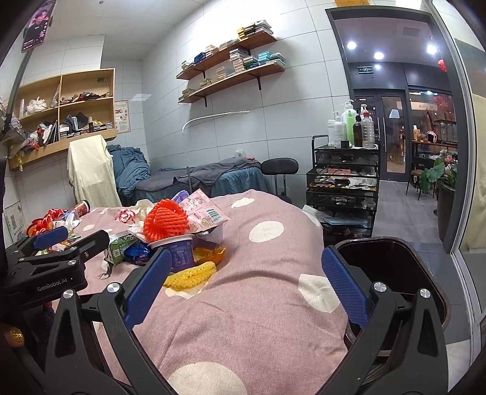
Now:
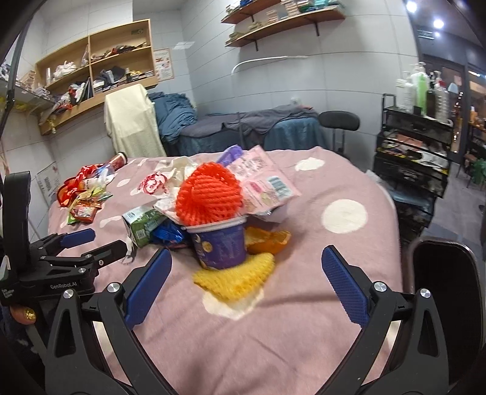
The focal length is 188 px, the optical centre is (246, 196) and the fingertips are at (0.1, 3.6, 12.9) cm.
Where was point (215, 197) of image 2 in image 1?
[170, 221]
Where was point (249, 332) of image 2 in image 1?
[198, 300]
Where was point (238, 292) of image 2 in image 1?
[189, 280]
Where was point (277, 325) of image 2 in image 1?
[217, 293]
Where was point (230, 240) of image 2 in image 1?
[182, 251]
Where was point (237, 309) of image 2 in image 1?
[190, 293]
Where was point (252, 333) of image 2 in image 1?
[200, 300]
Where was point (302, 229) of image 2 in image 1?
[236, 246]
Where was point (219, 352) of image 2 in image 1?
[177, 311]
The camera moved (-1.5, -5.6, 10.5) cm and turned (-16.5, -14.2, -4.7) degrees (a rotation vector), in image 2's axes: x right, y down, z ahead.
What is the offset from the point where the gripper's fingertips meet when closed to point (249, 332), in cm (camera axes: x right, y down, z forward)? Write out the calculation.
Same point in image 1: (198, 300)
Lens distortion: too large to triangulate
Depth by eye: about 13.0 cm
Right of the camera: about 0.3 cm
Down from the camera: about 11.7 cm
Offset = (right, down, depth) - fingertips = (0.3, 11.7, 13.0) - (0.1, 3.6, 12.9) = (0.2, 8.1, 0.1) cm
If I closed now, would that point be between the fingertips? no
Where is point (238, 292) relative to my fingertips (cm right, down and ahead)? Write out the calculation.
Same point in image 1: (189, 280)
Lens distortion: large, but it has little effect on this depth
Corrected for the turn = (189, 280) rotated by (16.5, 14.2, 4.7) degrees = (236, 216)
Shift in y = 216 - 292 = -76 px
Pixels from centre = 216 - 196 = 20 px
Depth = (focal length * move down - pixels from centre * move ahead) / shift = (188 * (-5.6) - 20 * 10.5) / (-76) = (-1052.8 - 210) / (-76) = -1262.8 / (-76) = 16.6 cm
Right of the camera: about -0.8 cm
Down from the camera: about 9.4 cm
Offset = (right, down, depth) - fingertips = (-0.8, 9.4, 16.6) - (0.1, 3.6, 12.9) = (-0.9, 5.8, 3.7) cm
If I closed now, would that point be between the fingertips? no
